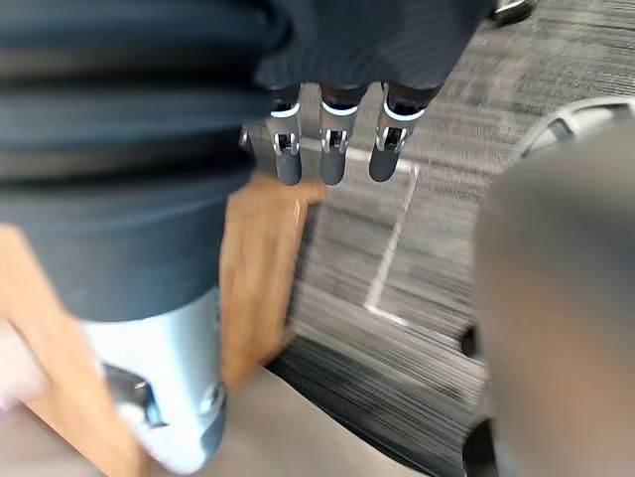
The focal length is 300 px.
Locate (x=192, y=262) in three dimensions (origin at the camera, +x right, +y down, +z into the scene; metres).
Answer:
(-0.027, 0.003, 0.069)

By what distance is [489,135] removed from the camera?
0.54 meters

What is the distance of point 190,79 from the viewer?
0.156 feet

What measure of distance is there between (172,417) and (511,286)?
0.15 meters

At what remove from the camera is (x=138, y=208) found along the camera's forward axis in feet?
0.17

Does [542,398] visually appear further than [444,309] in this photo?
No

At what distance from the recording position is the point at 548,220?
0.434 feet

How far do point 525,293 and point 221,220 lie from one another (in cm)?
13.7

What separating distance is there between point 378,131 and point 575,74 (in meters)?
0.58

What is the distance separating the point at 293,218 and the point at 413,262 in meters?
0.28

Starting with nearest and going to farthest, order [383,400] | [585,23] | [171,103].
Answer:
[171,103] < [585,23] < [383,400]

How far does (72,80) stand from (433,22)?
0.06 metres

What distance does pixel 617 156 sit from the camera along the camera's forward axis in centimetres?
11.9

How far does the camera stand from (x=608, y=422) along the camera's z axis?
105 millimetres

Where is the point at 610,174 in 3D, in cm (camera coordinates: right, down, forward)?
(12.1, -3.0, 11.8)

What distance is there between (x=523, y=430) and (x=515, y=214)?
101 mm

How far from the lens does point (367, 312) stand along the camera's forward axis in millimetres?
720

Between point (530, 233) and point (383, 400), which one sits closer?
point (530, 233)

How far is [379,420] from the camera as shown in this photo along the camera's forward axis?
2.378 ft

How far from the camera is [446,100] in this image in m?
0.57

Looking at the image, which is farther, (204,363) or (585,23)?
(585,23)

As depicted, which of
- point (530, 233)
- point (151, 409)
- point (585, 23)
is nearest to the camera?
point (151, 409)

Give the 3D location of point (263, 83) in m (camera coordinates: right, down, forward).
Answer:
(-0.009, -0.034, 0.061)
